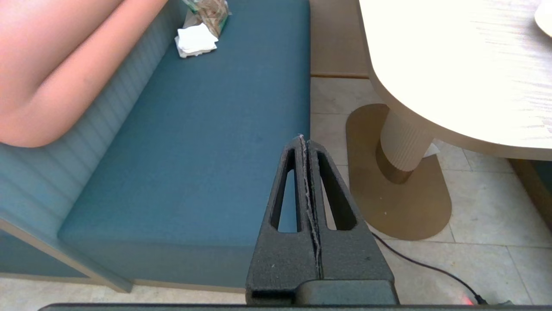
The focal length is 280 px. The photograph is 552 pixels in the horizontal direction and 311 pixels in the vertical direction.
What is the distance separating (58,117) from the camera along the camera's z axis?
0.530 meters

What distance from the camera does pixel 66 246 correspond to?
2.097 ft

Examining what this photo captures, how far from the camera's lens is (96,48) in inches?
23.67

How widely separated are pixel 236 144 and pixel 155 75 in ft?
1.390

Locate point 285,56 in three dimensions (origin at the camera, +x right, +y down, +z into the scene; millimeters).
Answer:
(27, -342, 964)

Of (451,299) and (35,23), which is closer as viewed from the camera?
(35,23)

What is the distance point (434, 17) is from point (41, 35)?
2.292ft

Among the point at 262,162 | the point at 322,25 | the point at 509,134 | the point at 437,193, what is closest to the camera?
the point at 509,134

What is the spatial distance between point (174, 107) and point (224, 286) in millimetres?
538

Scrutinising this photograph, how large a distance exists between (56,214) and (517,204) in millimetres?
1432

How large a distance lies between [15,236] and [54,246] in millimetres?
83

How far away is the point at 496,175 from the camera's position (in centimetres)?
113.0

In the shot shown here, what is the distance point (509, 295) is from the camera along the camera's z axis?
86.8 cm

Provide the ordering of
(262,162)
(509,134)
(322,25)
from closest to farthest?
(509,134), (262,162), (322,25)

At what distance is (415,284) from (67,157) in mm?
1020

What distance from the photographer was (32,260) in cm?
77.2

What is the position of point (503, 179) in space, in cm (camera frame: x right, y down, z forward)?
(89.0, 8.8, 111.5)

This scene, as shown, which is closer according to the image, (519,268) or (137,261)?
(137,261)

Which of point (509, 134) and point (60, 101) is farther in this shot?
point (60, 101)

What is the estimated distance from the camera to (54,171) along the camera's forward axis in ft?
1.937

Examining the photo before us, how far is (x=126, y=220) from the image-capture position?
0.601 m

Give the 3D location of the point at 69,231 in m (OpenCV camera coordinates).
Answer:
(-0.444, 0.157, 0.603)

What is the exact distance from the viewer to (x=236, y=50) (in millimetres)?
1001
